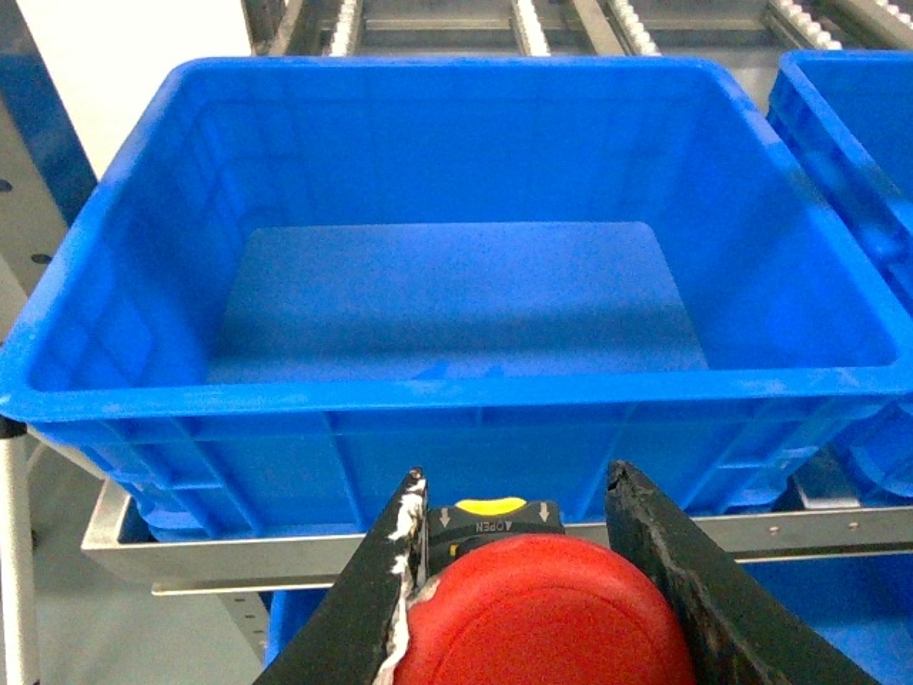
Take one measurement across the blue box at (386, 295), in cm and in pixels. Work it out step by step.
Physical size ≈ 42.6 cm
Edge pixels: (28, 302), (884, 287)
Size in the image = √((884 − 28)² + (302 − 287)²) = 856 px
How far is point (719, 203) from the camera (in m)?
0.44
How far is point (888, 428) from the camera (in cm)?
36.0
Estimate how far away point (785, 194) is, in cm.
35.9
